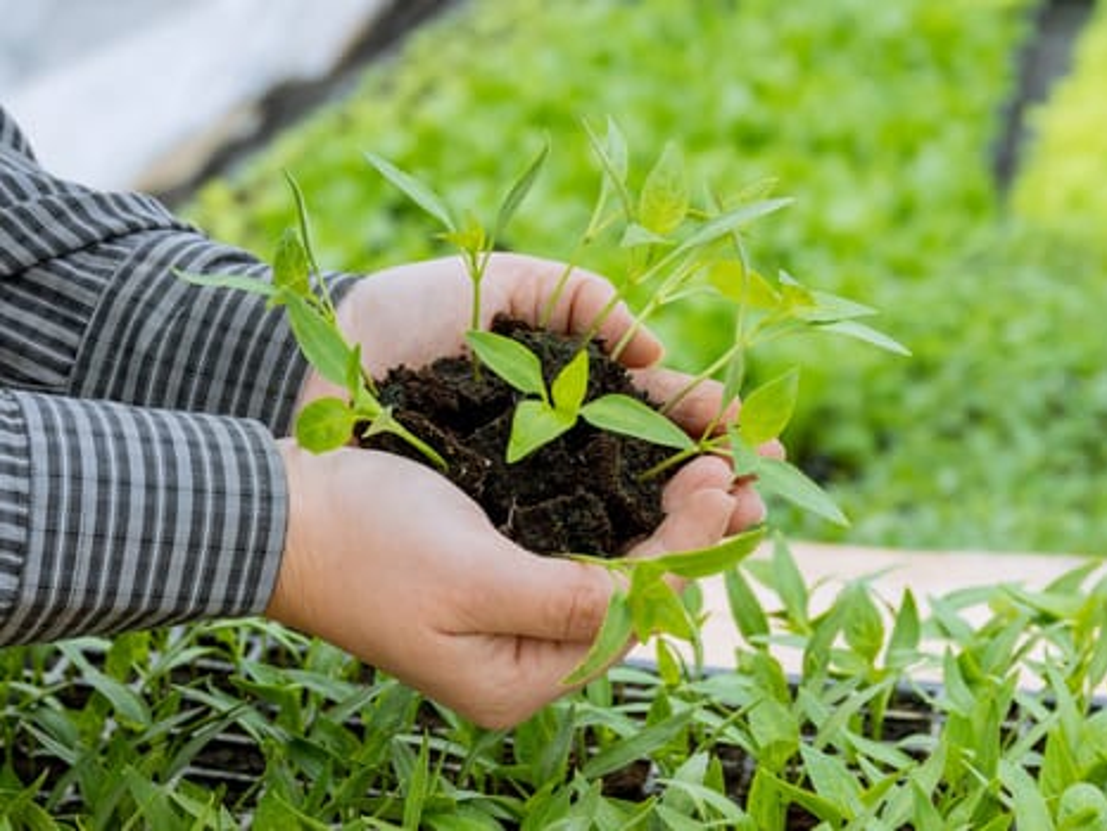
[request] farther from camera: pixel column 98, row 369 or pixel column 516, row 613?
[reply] The more distant is pixel column 98, row 369.
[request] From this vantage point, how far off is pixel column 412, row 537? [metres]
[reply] Pixel column 412, row 537 sits about 0.932m away.
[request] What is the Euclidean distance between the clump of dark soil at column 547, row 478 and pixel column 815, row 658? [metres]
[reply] My estimate is 0.177m.
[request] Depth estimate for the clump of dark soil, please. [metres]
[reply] Close to 0.985m.
